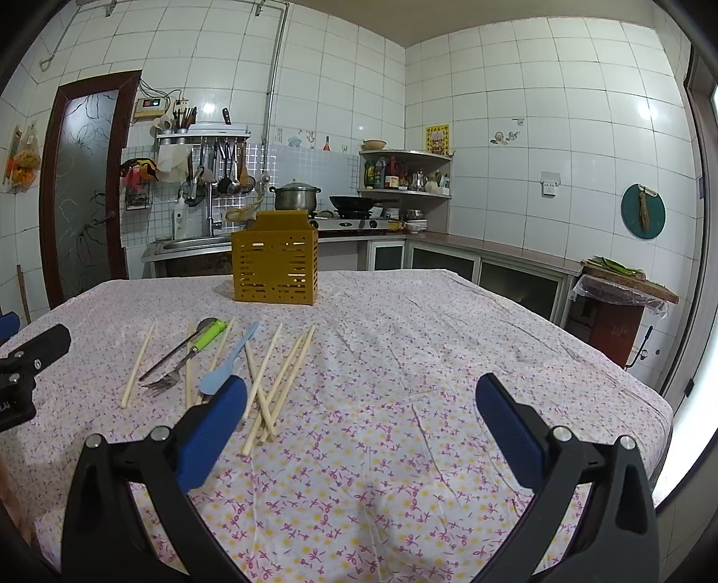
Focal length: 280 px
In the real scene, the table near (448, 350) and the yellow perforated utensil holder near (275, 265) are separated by 31.7 centimetres, point to point.
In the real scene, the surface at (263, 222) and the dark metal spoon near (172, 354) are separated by 32.0 centimetres, point to point.
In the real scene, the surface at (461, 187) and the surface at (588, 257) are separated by 111.4 centimetres, point to point.
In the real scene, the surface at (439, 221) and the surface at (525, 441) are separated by 232.2 centimetres, point to point.
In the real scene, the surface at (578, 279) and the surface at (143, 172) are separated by 234.0 centimetres, point to point.
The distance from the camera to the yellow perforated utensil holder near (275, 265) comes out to 46.7 centimetres.
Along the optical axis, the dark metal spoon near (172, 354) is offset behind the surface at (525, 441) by 22.1 centimetres.
